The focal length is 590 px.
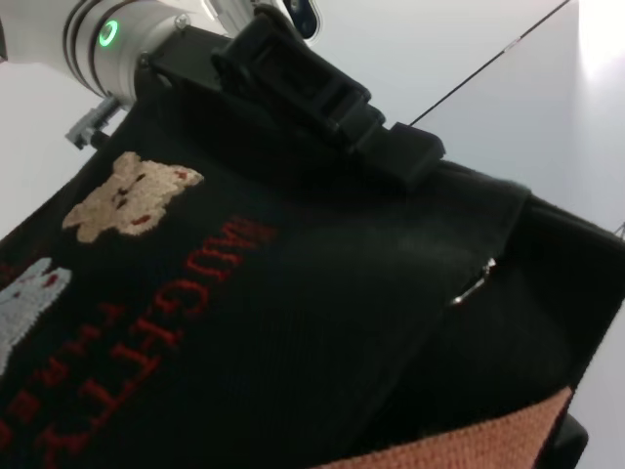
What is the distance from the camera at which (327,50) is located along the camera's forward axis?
776 mm

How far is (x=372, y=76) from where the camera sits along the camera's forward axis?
810 millimetres

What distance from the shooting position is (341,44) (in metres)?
0.781

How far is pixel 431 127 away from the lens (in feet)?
2.693

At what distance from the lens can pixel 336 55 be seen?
782 mm

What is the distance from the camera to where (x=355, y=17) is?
77.9 centimetres

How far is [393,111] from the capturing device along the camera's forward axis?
831 millimetres
